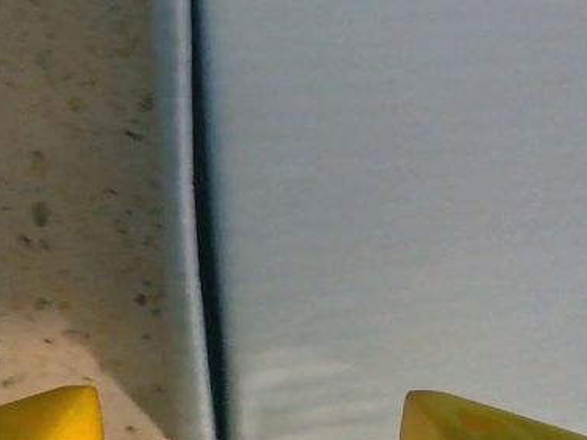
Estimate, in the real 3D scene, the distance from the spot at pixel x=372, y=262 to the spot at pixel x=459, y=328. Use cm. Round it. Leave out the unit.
2
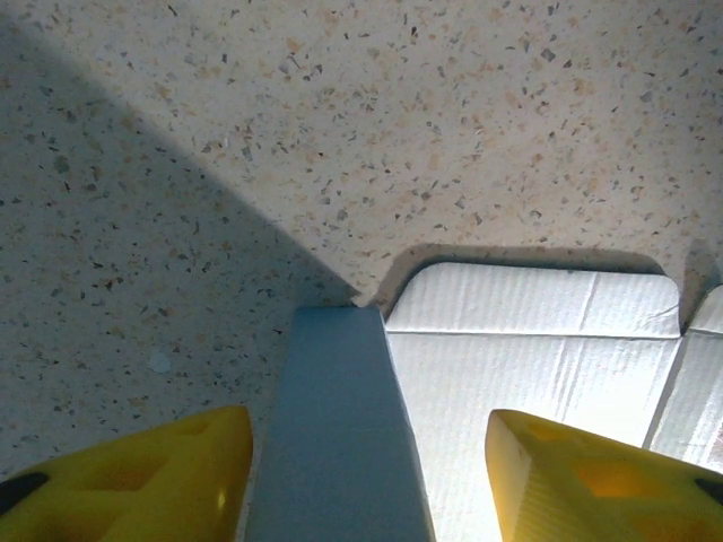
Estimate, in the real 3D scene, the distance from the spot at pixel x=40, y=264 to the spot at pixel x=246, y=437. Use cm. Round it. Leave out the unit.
10
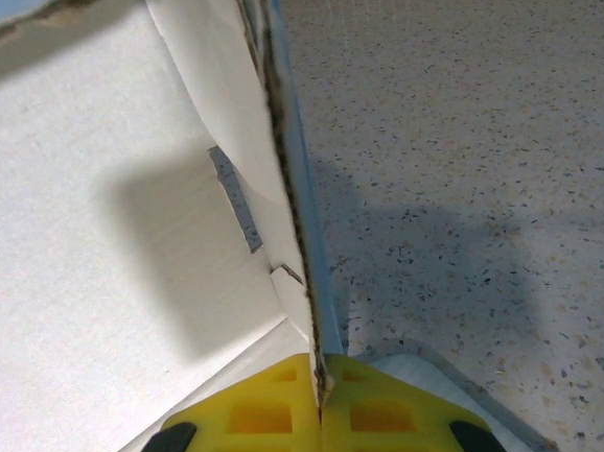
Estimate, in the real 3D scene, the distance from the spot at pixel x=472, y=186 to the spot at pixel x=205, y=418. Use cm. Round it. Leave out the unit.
17
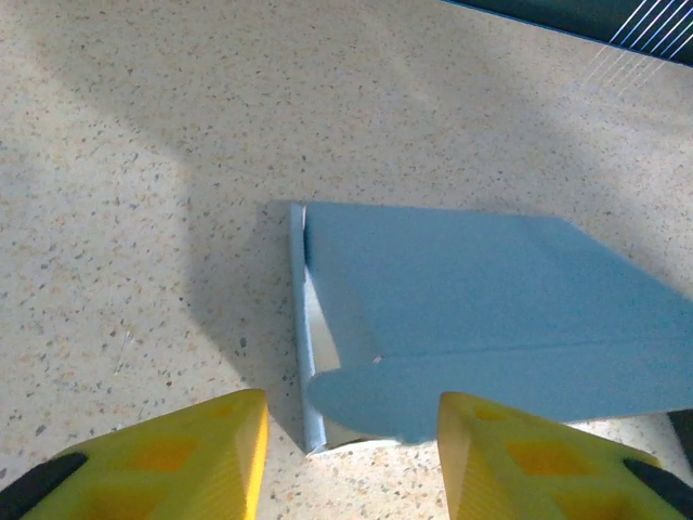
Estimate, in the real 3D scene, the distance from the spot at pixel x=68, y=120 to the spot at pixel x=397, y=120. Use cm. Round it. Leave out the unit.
24
